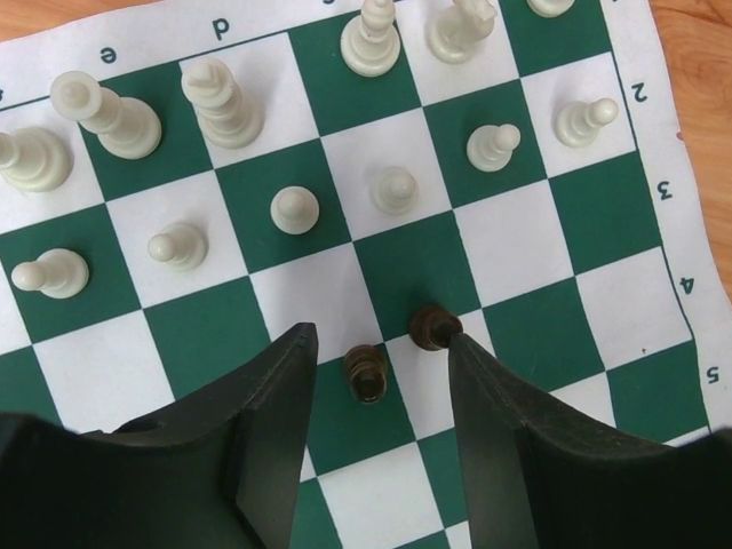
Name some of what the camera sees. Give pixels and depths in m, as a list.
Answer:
- board (621, 320): 0.180 m

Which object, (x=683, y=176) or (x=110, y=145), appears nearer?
(x=110, y=145)

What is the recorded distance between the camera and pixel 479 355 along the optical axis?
0.382 ft

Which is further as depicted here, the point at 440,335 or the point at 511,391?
the point at 440,335

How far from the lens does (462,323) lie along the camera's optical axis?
16.1 cm

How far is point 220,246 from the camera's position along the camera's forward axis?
168mm

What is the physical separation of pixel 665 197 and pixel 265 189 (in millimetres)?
146

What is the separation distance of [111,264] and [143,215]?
0.064ft

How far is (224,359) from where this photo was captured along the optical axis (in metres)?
0.169

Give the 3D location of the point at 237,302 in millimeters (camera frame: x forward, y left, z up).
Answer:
(169, 44, -10)

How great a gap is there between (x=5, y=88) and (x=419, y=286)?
0.488ft

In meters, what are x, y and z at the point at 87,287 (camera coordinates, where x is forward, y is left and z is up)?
(0.165, 0.092, -0.004)

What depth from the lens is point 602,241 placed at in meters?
0.178

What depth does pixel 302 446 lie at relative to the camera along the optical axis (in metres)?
0.127

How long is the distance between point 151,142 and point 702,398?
0.220 m

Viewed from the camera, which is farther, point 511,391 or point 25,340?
point 25,340

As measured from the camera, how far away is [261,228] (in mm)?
168

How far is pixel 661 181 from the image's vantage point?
0.588ft
